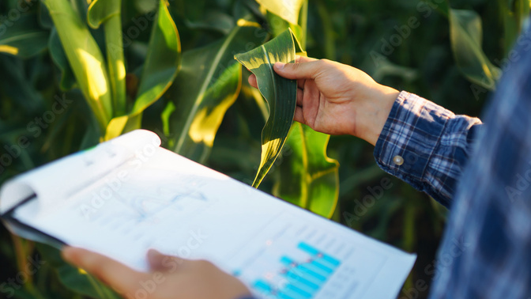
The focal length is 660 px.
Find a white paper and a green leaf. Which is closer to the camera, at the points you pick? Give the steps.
White paper: at (216, 231), depth ≈ 45.4 cm
Green leaf: at (274, 94), depth ≈ 55.4 cm
Depths: 45.4 < 55.4
Closer: white paper
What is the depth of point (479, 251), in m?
0.344
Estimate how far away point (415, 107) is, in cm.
58.7
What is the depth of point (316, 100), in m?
0.664
